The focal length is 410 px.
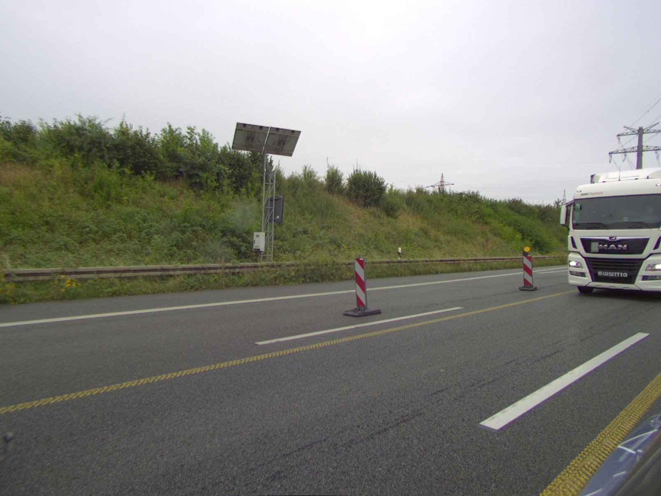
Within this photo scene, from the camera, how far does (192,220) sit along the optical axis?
17997 mm

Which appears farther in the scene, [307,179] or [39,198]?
[307,179]

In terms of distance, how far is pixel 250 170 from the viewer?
83.0 feet

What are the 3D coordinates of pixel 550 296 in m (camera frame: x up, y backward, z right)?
(-1.33, -12.30, 6.30)

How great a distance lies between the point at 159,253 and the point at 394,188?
28515 millimetres

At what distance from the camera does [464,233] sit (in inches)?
1511

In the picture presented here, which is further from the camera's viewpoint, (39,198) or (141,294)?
(39,198)

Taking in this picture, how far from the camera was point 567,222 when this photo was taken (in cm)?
1379

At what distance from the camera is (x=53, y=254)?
1118cm

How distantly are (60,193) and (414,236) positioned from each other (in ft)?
73.1

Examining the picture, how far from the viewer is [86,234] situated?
14932mm

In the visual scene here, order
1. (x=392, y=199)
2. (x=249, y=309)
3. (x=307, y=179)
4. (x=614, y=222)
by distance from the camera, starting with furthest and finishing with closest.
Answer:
1. (x=392, y=199)
2. (x=307, y=179)
3. (x=614, y=222)
4. (x=249, y=309)

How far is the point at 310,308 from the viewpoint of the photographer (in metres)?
9.26

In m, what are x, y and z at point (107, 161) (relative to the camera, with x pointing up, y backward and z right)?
(3.97, -18.80, -10.61)

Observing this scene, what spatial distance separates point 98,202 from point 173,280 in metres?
7.82

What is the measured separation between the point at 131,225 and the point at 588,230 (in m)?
16.2

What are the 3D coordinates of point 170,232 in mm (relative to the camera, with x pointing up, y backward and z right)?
(660, -17389, -6966)

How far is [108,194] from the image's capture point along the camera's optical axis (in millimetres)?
17923

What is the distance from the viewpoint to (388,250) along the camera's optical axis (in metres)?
26.7

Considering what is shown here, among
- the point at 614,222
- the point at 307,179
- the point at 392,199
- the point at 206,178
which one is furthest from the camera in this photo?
the point at 392,199

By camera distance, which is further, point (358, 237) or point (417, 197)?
point (417, 197)

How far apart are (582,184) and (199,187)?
1760 cm

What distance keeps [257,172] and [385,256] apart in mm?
9248
